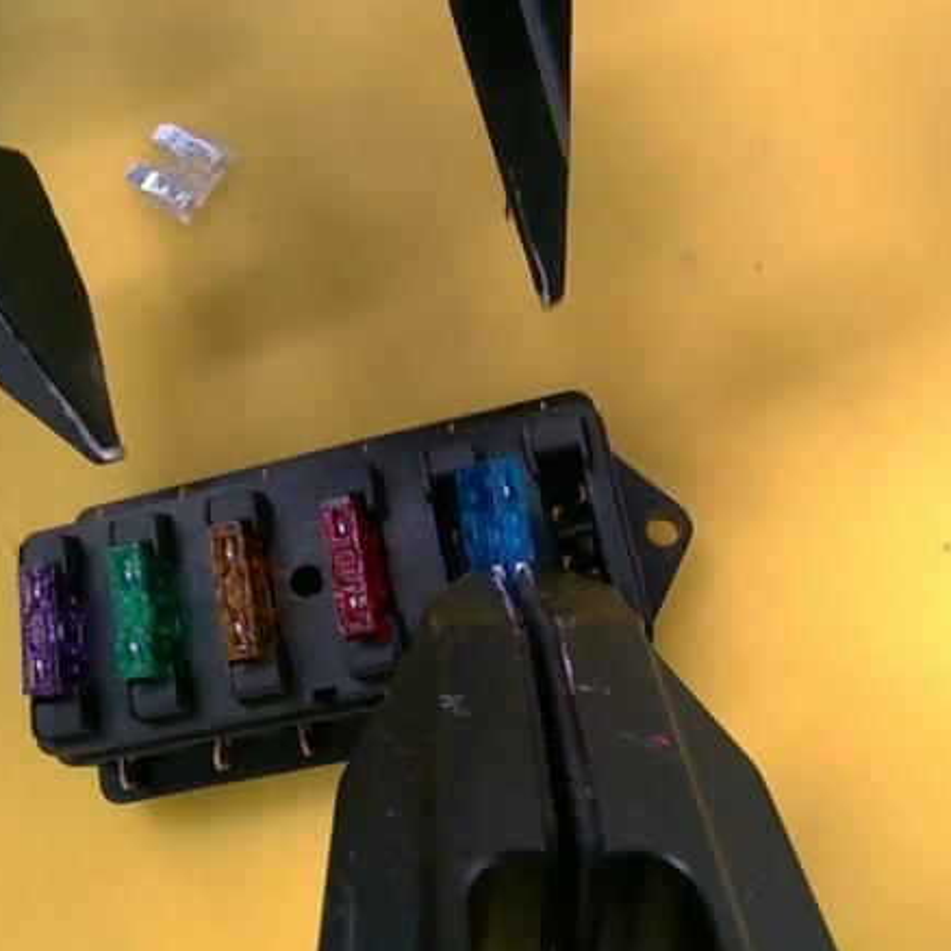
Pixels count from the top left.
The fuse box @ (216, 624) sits 12.4 cm from the camera.
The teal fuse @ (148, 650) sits 11.8 cm from the camera.
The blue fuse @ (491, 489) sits 11.7 cm from the camera.
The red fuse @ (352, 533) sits 11.9 cm from the camera.
